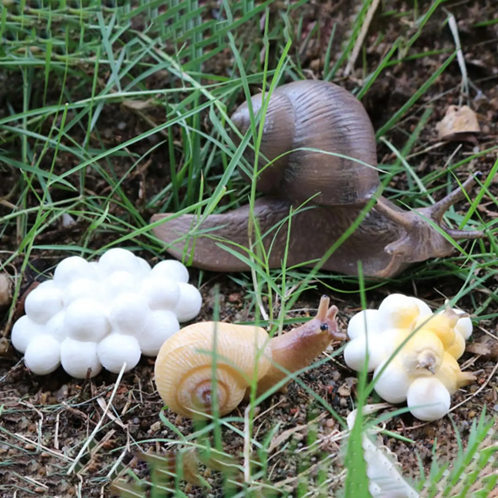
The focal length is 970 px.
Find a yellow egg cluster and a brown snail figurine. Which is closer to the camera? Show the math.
Yellow egg cluster: at (411, 352), depth: about 21.1 cm
Brown snail figurine: at (327, 192), depth: about 24.2 cm
Compare the depths: 21.1 < 24.2
Closer: yellow egg cluster
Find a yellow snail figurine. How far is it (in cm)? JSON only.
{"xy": [236, 360], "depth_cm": 20.5}
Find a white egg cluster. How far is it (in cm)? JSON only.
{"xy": [103, 313], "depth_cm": 22.6}
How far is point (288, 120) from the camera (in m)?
0.244
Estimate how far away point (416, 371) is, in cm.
21.1
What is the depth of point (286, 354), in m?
0.209
